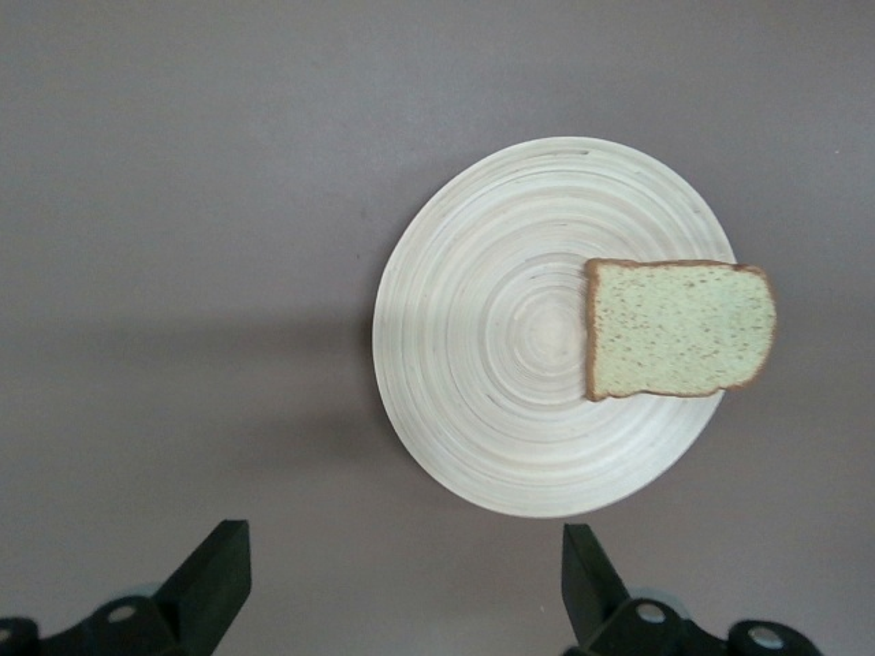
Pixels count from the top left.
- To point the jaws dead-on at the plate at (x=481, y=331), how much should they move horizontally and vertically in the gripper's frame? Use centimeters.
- 4.1 centimeters to the right and 4.1 centimeters up
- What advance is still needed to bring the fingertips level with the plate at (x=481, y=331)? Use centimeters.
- about 26.2 centimeters
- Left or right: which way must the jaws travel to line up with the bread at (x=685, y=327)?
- right
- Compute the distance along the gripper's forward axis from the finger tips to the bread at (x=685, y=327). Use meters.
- about 0.254 meters
